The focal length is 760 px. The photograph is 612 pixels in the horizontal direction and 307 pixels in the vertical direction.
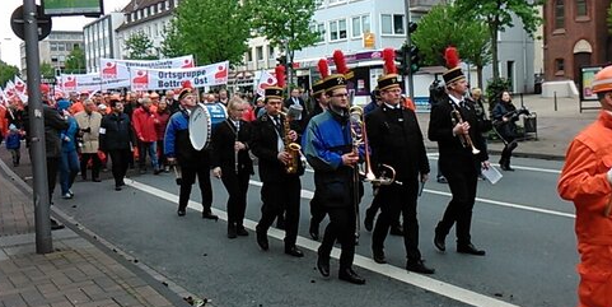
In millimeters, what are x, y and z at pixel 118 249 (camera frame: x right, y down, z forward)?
(-2139, 1093, 8886)

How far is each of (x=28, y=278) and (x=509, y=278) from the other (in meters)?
4.41

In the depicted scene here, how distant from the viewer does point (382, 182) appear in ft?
22.9

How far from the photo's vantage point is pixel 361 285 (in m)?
6.70

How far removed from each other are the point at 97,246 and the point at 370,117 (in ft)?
11.7

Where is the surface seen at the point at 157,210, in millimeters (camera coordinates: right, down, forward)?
(-2258, 870, 11754)

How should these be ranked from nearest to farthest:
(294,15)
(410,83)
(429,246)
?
(429,246) → (410,83) → (294,15)

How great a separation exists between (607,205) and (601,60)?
54005mm

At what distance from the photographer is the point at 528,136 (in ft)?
70.0

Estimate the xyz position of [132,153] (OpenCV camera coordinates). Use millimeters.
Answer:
(-4004, -1, 17950)

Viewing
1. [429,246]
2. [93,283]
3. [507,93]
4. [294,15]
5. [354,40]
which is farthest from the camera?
[354,40]

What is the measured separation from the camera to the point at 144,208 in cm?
1210

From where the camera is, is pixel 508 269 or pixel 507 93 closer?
pixel 508 269

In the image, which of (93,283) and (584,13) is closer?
(93,283)

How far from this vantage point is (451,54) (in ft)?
25.5

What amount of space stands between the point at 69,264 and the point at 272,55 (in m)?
63.1

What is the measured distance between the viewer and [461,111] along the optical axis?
24.9ft

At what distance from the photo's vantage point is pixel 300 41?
48796mm

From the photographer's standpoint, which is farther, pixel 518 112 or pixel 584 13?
pixel 584 13

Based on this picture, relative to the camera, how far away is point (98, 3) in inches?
337

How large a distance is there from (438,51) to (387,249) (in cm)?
4738

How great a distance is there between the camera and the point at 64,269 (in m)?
7.54

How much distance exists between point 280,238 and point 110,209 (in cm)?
414
